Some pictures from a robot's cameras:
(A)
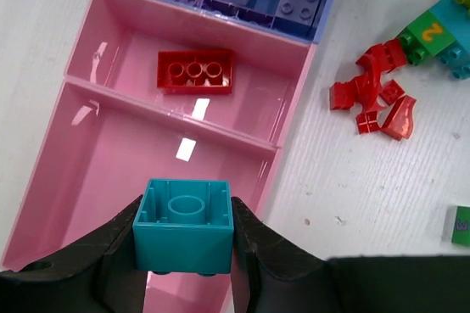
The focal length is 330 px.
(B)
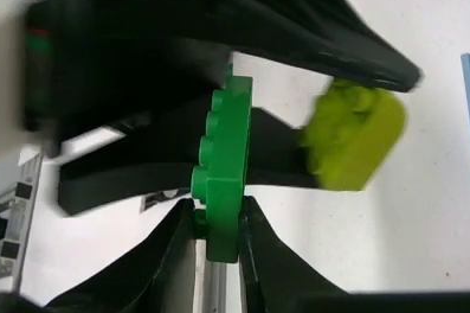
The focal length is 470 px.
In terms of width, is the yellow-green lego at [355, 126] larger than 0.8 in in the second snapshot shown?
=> Yes.
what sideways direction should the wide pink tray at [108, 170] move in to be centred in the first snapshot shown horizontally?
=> right
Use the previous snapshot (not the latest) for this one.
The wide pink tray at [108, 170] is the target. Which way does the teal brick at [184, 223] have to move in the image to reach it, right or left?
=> left
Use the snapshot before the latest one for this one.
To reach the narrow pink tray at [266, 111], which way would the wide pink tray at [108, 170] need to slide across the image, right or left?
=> right
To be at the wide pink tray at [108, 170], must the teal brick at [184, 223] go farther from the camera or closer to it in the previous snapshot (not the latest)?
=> farther
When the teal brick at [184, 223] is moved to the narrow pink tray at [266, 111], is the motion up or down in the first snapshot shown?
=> up
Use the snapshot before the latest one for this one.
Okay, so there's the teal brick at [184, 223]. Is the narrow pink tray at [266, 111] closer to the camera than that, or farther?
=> farther
